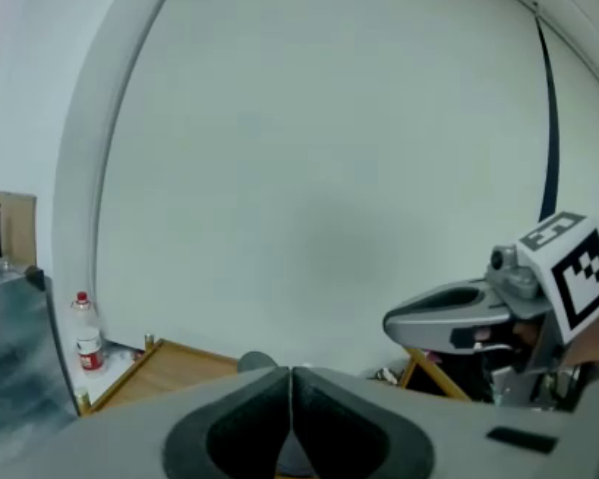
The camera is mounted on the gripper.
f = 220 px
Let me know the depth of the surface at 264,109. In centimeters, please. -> roughly 58.3cm
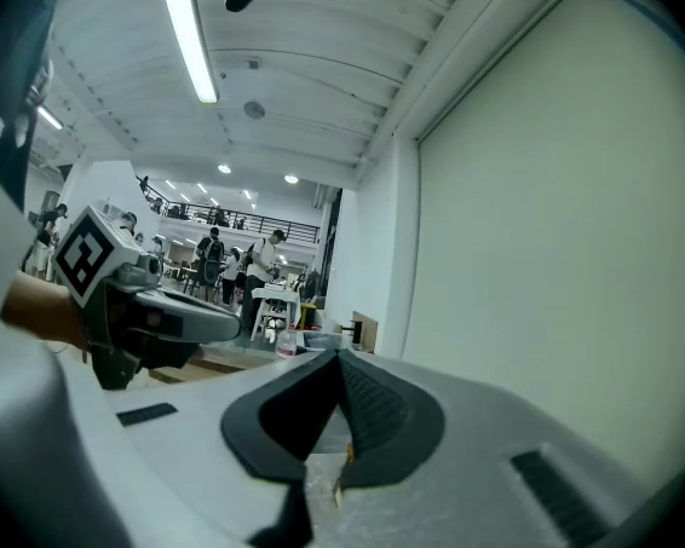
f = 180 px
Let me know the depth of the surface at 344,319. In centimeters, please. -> roughly 209.2cm
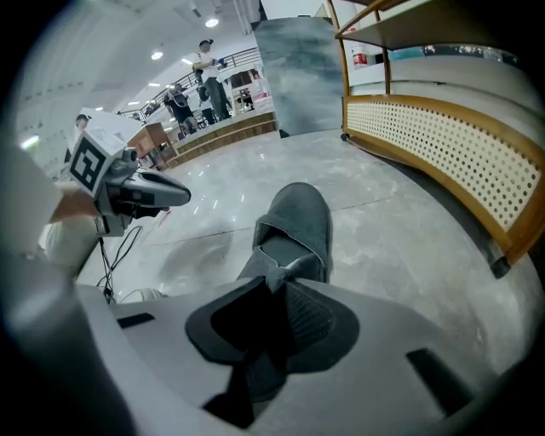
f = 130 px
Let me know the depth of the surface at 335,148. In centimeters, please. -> roughly 46.0cm
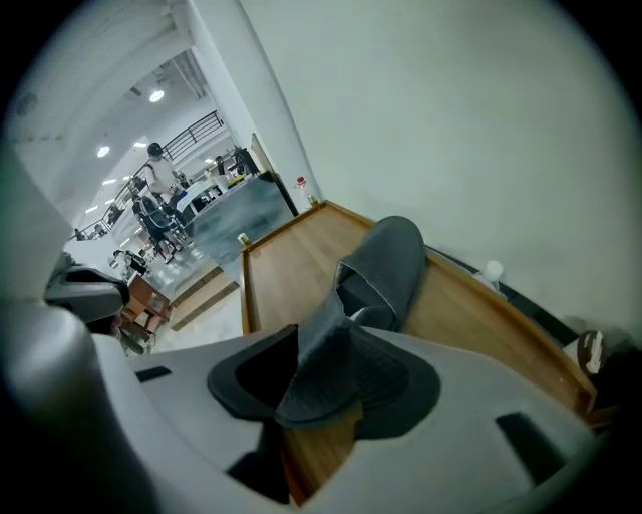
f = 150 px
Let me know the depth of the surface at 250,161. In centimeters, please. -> roughly 75.5cm
